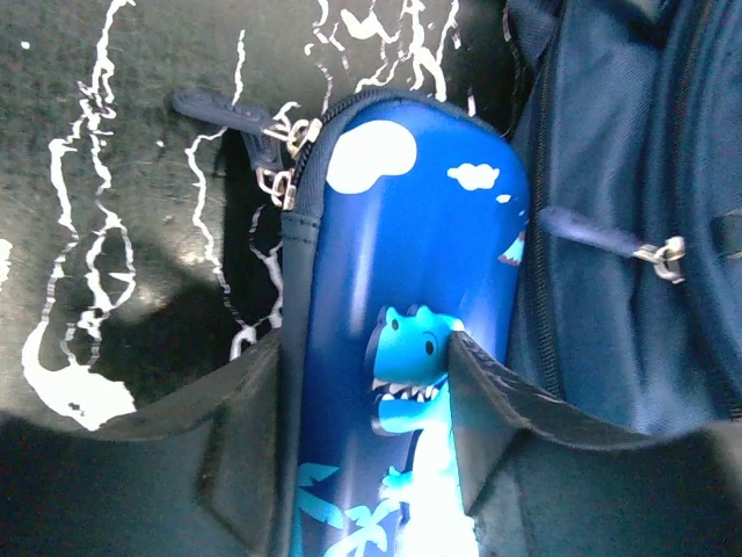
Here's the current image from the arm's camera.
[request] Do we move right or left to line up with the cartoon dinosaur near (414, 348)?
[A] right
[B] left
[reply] A
